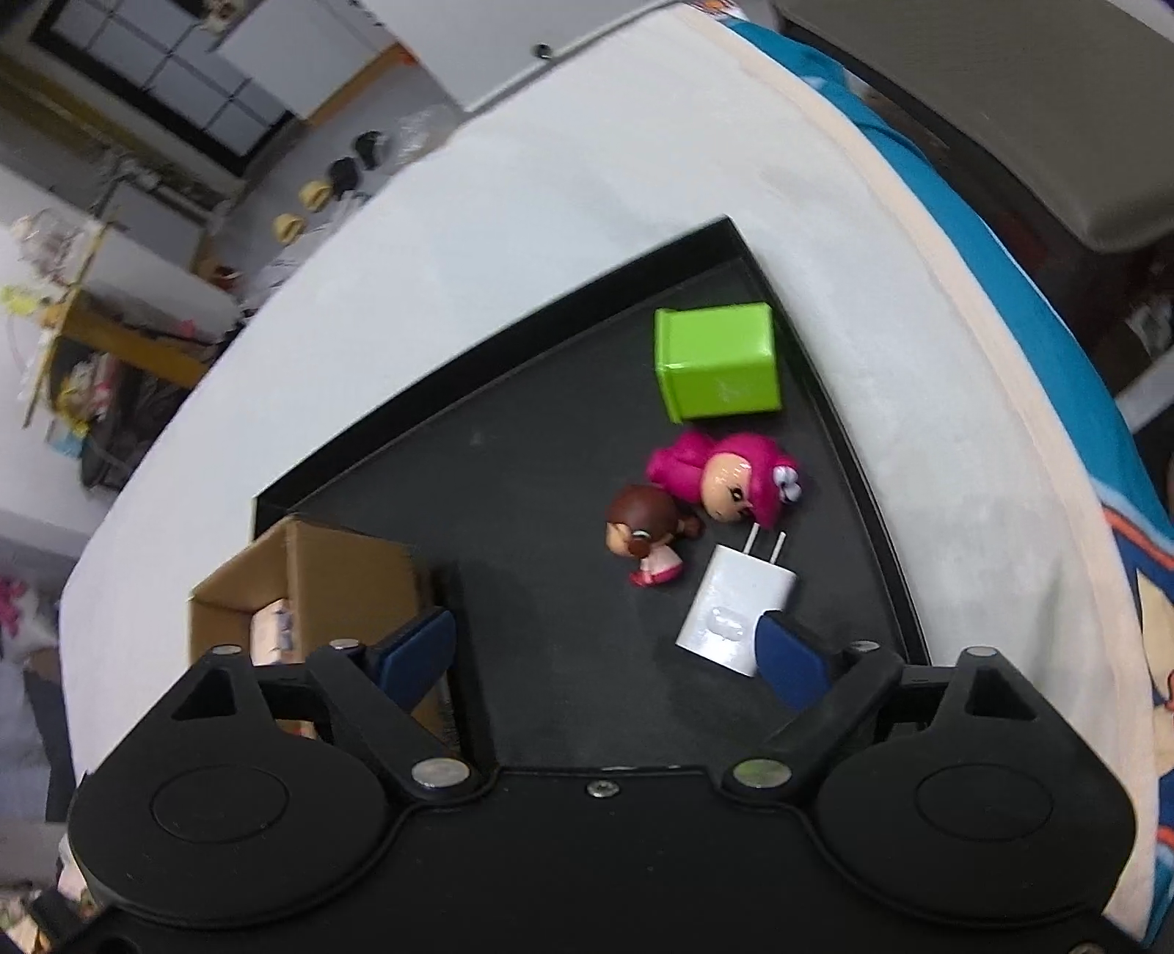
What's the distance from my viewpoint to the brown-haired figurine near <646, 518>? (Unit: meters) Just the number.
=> 0.224
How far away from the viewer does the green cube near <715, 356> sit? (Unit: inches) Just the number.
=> 8.3
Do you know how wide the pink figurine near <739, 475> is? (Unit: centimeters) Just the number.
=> 3.4
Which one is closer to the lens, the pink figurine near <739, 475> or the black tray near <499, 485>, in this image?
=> pink figurine
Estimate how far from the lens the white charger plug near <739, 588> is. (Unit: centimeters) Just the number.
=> 21.0
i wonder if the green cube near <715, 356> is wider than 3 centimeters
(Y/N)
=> Y
